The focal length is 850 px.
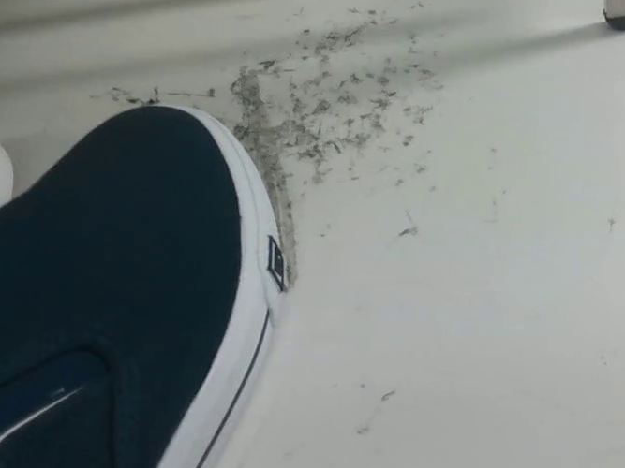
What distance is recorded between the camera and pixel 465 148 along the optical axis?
33.7cm

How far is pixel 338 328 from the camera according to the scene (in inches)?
11.48

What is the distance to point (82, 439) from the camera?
8.99 inches

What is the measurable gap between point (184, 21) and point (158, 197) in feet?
0.681

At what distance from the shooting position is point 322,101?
1.262 feet

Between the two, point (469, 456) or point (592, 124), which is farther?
point (592, 124)

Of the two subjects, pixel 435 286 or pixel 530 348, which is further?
pixel 435 286

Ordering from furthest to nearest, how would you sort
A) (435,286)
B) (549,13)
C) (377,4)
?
(377,4)
(549,13)
(435,286)

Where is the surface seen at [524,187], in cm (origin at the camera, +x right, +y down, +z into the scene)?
(7.9, -1.7, 31.2)

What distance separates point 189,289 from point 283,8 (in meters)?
0.229

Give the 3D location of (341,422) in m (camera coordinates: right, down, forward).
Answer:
(0.009, 0.058, 0.266)

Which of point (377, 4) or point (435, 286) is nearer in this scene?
point (435, 286)

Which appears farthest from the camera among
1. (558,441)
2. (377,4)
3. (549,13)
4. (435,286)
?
(377,4)

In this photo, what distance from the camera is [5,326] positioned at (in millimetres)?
228

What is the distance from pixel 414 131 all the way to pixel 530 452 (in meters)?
0.156

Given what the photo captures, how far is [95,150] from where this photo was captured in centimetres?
31.4

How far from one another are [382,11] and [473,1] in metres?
0.046

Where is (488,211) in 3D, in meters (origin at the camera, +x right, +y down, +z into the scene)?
(0.065, -0.008, 0.310)

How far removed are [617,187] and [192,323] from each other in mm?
157

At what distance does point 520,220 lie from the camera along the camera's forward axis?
30.1 cm

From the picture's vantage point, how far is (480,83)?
0.363m

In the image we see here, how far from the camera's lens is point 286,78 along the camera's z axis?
1.327ft

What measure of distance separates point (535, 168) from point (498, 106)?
4.3 cm
